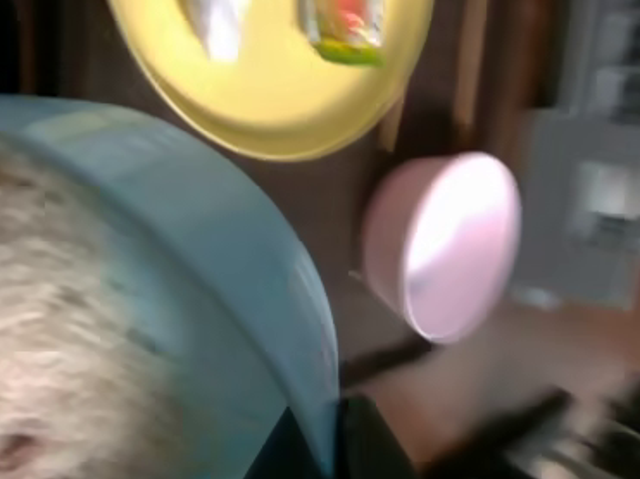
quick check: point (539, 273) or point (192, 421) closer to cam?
point (192, 421)

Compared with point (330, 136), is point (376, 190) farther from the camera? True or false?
True.

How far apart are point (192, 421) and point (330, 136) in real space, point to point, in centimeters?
19.2

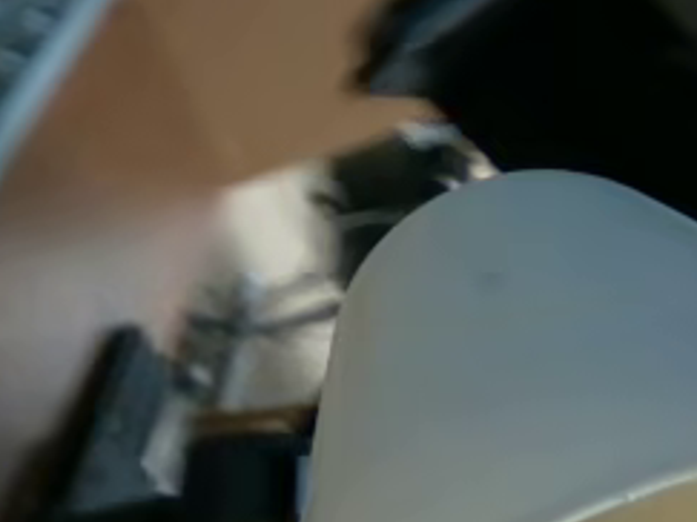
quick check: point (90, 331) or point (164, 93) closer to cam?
point (90, 331)

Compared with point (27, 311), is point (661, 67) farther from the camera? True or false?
False.

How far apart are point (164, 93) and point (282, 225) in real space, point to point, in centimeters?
198.3

